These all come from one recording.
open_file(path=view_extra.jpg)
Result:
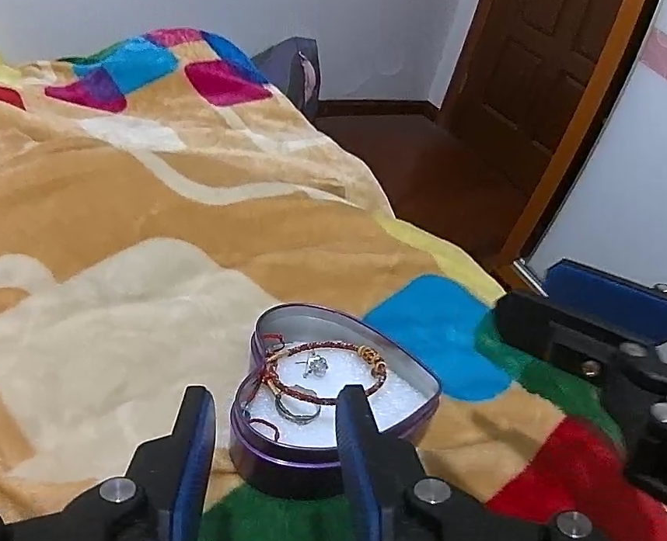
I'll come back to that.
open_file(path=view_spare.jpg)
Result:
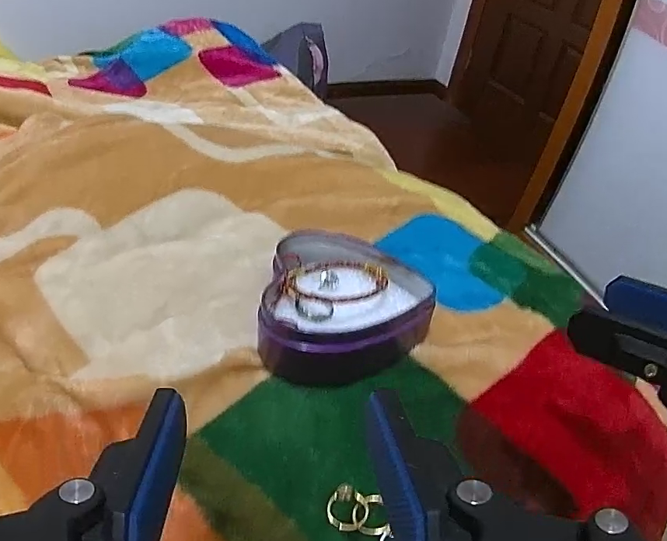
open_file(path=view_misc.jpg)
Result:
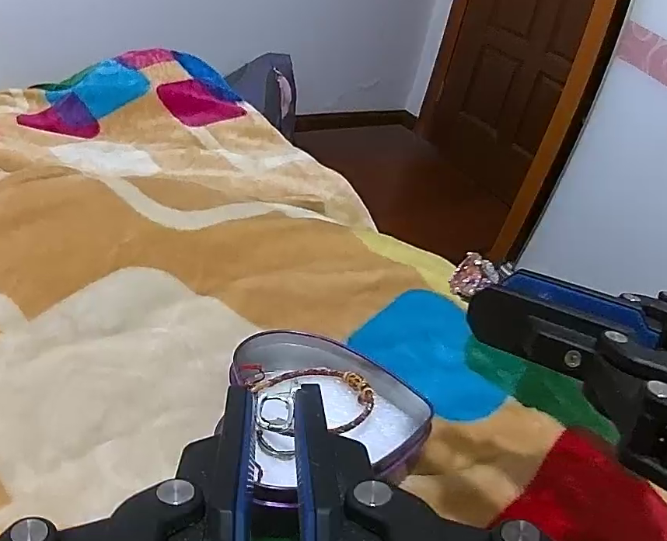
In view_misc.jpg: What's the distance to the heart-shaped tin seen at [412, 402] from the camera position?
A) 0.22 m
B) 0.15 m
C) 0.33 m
A
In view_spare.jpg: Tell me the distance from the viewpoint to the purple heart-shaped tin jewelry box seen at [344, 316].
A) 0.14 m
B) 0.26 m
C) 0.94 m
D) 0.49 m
B
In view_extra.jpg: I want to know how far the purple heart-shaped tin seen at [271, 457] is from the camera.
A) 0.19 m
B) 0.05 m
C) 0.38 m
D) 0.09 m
A
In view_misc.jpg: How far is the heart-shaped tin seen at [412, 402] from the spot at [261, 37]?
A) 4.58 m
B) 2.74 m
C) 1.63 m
C
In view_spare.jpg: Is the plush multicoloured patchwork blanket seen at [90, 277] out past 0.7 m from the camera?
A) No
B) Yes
A
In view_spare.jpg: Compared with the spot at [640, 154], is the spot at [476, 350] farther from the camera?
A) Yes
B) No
B
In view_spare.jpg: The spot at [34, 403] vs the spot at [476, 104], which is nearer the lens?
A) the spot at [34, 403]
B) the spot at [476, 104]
A
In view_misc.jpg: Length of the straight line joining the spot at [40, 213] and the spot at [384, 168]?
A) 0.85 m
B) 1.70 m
B
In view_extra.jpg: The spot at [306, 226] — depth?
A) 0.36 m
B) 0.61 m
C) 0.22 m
A
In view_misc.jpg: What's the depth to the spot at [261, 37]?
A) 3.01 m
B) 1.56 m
B
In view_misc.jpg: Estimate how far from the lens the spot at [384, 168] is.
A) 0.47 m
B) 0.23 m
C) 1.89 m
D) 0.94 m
C
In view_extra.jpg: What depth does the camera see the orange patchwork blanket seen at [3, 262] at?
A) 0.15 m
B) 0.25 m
B
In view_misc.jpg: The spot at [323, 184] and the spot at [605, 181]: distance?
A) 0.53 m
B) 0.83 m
B
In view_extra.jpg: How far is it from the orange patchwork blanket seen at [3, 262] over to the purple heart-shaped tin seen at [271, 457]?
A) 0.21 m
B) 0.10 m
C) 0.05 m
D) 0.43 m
A
